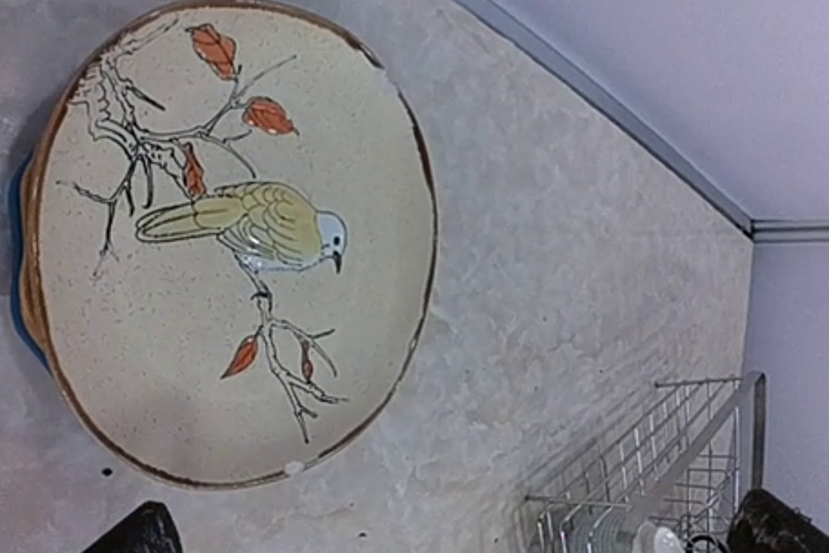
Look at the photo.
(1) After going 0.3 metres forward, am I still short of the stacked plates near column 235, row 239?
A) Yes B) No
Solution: B
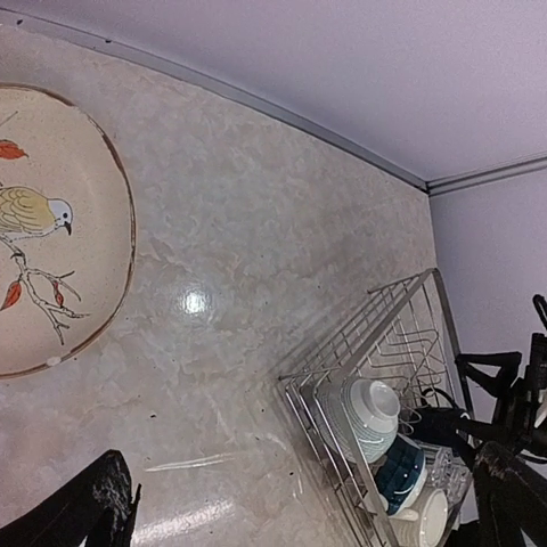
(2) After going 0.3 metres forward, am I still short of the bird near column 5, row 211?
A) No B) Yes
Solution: A
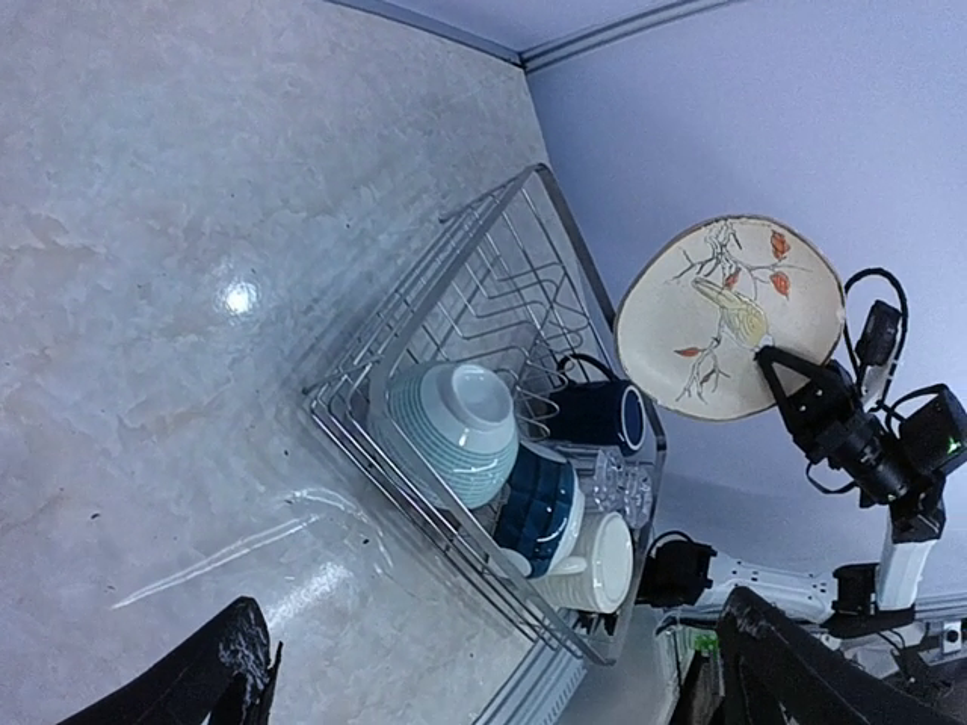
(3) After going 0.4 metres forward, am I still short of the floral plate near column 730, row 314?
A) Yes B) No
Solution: B
